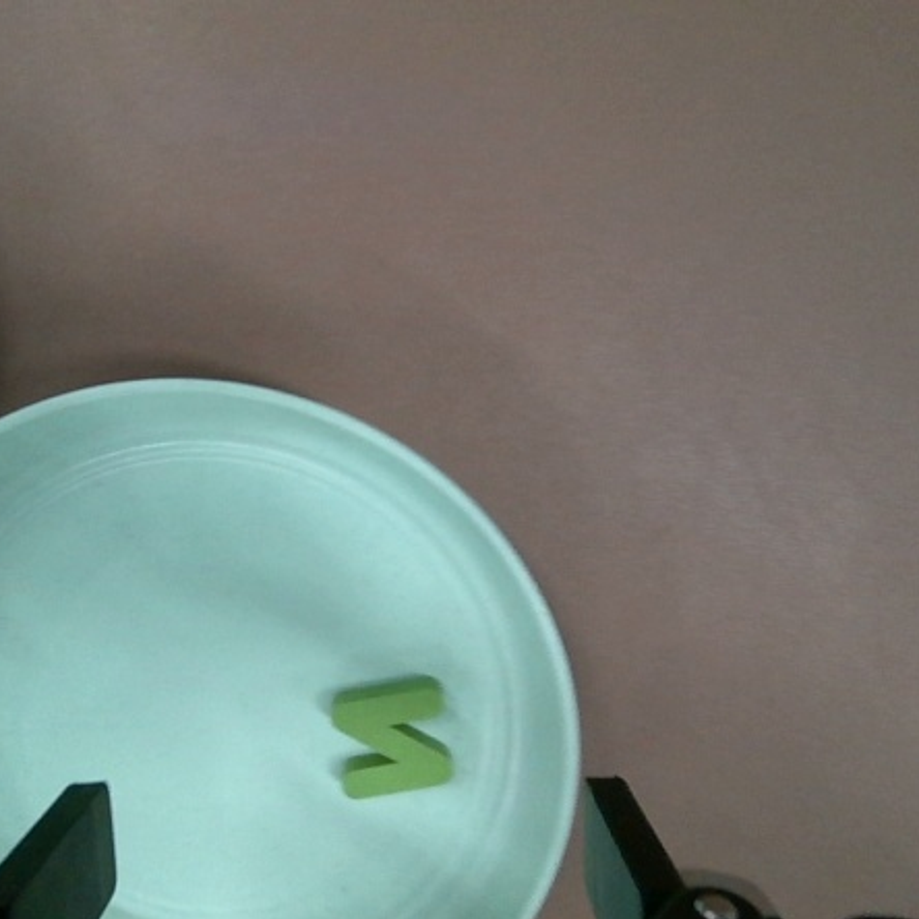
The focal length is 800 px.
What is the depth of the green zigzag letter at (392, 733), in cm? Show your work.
Real size ≈ 3.3 cm
Edge pixels: (384, 679), (401, 794)
Apparent size = √((401 − 384)² + (794 − 679)²) = 116 px
Distance from the camera = focal length × real size ÷ apparent size = 800 × 3.3 ÷ 116 = 22.8 cm
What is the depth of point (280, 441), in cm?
20.8
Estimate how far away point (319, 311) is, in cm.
21.7
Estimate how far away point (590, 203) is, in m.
0.215
